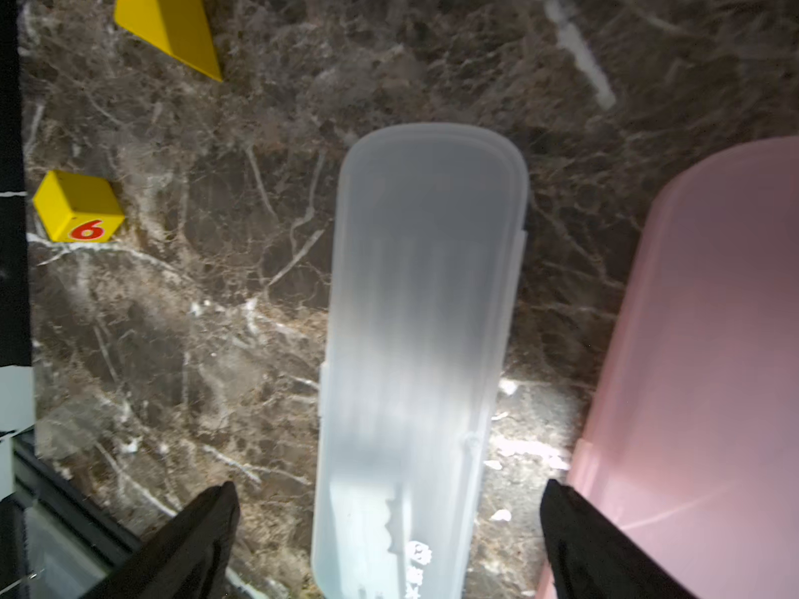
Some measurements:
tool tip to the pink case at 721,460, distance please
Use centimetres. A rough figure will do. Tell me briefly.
Around 12 centimetres to the pink case at 721,460.
